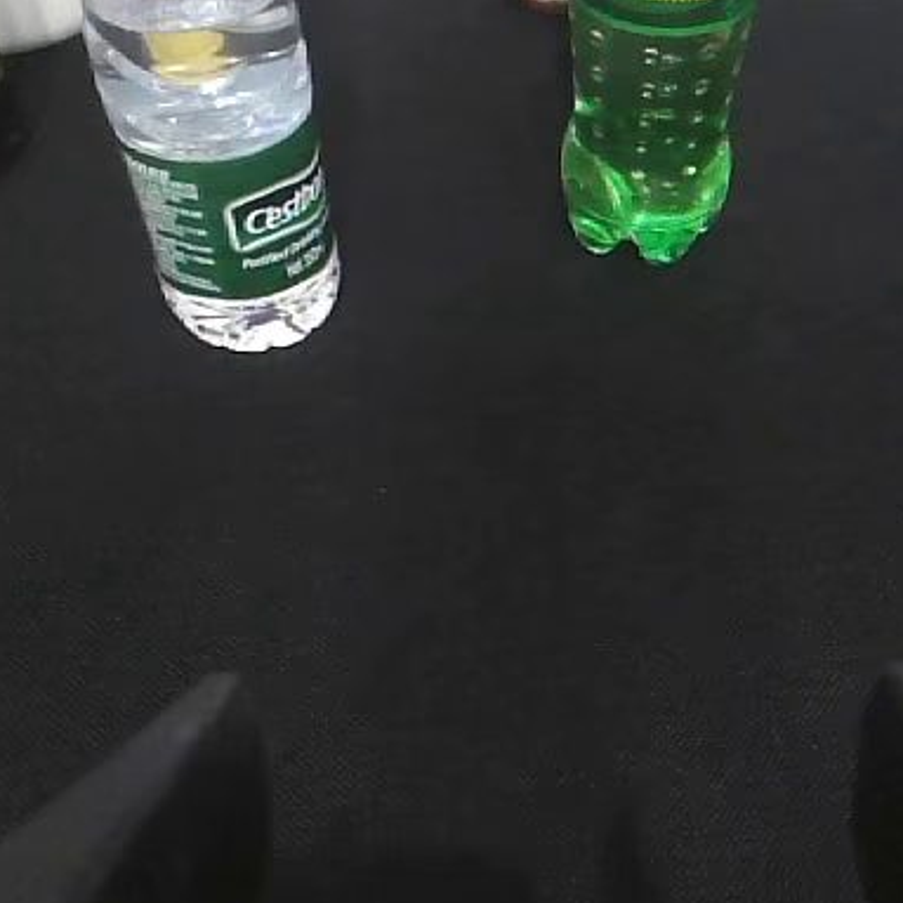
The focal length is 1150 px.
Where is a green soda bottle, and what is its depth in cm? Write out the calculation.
Pixel: (647, 161)
Opposite edges: (571, 121), (726, 130)
Apparent size = sqrt((726 - 571)^2 + (130 - 121)^2) = 155 px
Physical size ≈ 5.0 cm
Depth = focal length * physical size / apparent size = 1150 * 5.0 / 155 = 37.1 cm
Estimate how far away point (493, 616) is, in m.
0.315
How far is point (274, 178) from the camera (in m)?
0.323
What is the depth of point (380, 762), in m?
0.288
